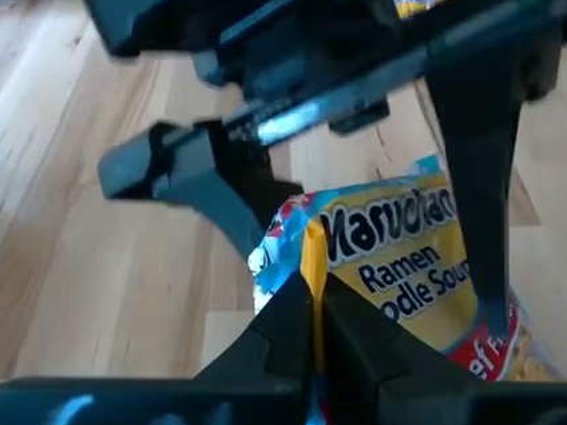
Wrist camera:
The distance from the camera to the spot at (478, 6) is 0.111m.
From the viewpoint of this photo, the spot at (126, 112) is 0.309m away.
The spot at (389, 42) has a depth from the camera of 0.122m.
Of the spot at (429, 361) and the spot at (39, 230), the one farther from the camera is the spot at (39, 230).
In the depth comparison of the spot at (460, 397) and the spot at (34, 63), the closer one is the spot at (460, 397).
